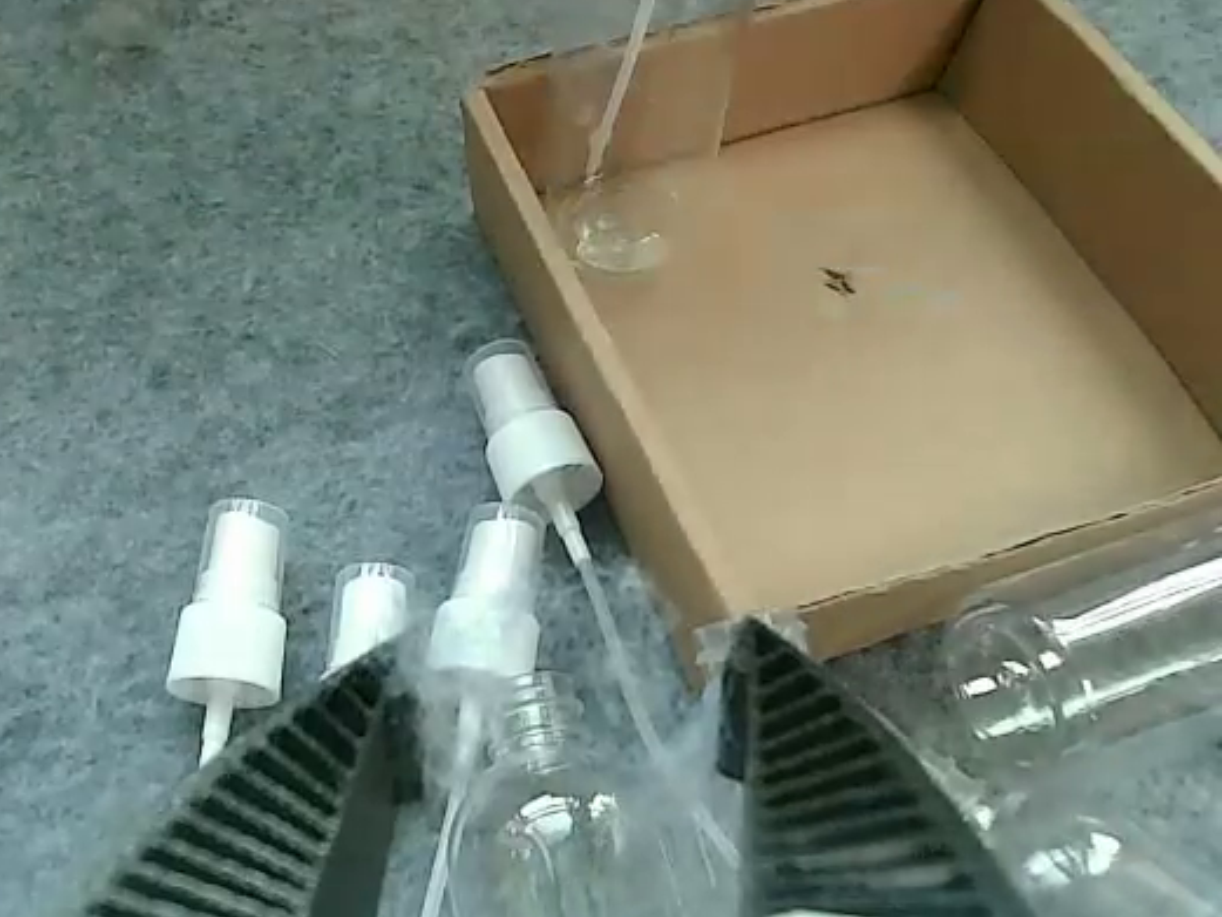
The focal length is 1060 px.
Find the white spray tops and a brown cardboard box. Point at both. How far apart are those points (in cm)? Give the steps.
White spray tops: at (231, 606), depth ≈ 21.4 cm
Brown cardboard box: at (892, 348), depth ≈ 26.4 cm
Offset in the image plane ≈ 16.5 cm
Depth offset = 26.4 - 21.4 = 5.0 cm
Straight-line distance = √(offset in the image plane² + depth offset²) = √(16.5² + 5.0²) = 17.2 cm
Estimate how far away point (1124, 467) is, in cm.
24.7
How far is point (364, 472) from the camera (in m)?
0.25
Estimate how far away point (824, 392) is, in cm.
25.8
